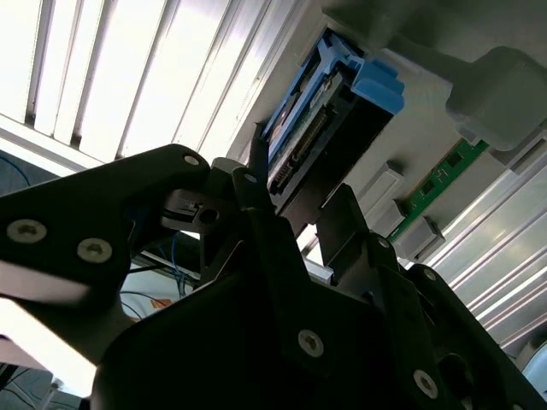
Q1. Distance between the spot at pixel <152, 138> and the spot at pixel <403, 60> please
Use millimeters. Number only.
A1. 206

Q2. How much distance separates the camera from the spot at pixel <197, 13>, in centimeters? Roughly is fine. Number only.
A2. 24

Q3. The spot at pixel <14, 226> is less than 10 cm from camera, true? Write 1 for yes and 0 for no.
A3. 1

